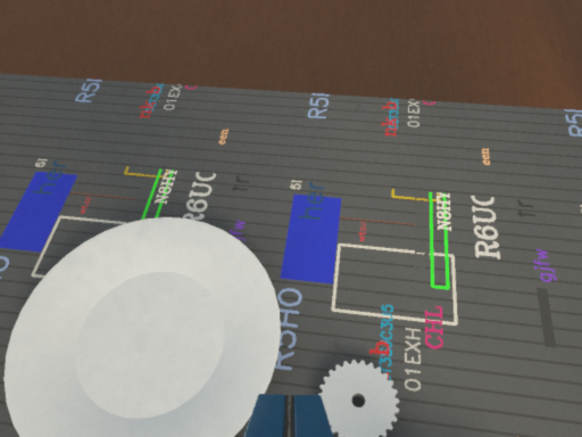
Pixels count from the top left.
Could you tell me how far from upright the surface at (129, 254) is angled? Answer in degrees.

71

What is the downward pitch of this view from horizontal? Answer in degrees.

57

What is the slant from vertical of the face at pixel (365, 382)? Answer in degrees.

90

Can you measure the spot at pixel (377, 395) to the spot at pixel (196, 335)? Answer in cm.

12

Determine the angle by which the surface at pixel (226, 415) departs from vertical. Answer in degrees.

72

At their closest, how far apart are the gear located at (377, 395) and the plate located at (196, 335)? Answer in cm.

3

